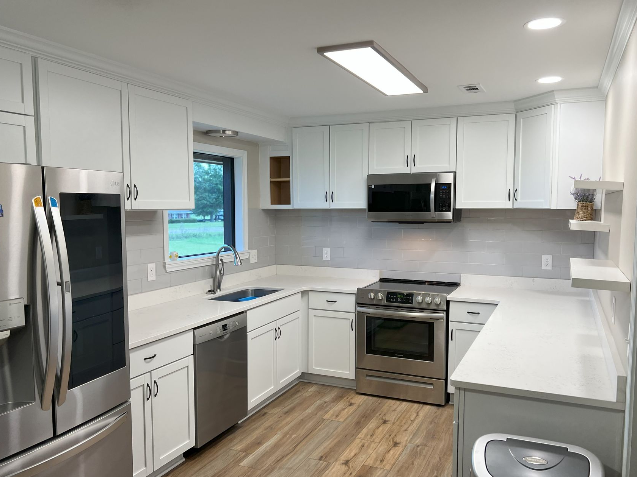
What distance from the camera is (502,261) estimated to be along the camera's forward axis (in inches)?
169

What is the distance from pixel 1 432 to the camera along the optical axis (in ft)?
5.84

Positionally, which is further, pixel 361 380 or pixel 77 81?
pixel 361 380

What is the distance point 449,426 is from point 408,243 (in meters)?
1.68

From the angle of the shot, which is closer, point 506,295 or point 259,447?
point 259,447

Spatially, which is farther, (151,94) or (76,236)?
(151,94)

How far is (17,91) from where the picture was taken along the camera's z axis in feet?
7.83

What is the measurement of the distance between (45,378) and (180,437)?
1309 millimetres

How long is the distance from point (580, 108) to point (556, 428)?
8.16 ft

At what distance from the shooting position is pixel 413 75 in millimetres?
3045

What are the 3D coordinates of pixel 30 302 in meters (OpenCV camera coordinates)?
(-1.04, 0.23, 1.86)

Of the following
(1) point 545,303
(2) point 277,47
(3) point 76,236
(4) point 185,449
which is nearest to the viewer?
(3) point 76,236

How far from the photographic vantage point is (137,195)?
3.06 metres

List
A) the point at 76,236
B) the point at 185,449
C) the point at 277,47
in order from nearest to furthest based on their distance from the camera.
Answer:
the point at 76,236
the point at 277,47
the point at 185,449

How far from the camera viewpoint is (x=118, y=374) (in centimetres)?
227

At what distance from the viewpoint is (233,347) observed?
3424mm

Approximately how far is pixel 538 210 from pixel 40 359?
368 centimetres

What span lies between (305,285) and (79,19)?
9.12 ft

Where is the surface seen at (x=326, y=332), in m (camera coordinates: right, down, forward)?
(0.07, 0.82, 4.39)

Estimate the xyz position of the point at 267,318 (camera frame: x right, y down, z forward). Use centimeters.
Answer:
(-39, 61, 384)

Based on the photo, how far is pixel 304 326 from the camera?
14.6 feet

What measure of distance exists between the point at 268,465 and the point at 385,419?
3.43 ft

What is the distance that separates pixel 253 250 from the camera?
482 cm
